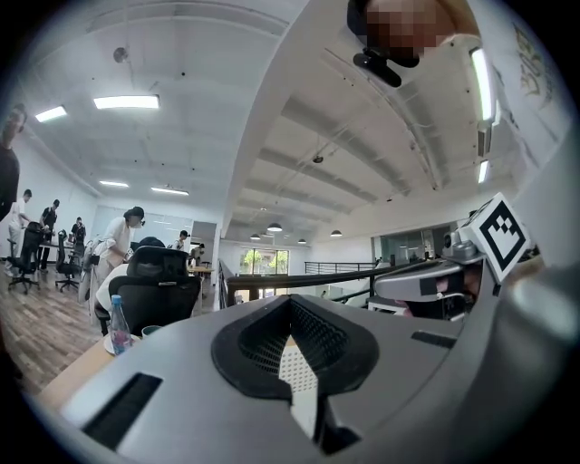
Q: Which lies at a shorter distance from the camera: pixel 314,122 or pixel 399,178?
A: pixel 314,122
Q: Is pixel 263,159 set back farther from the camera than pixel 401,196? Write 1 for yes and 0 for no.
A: 0
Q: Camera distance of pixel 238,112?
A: about 2.00 meters
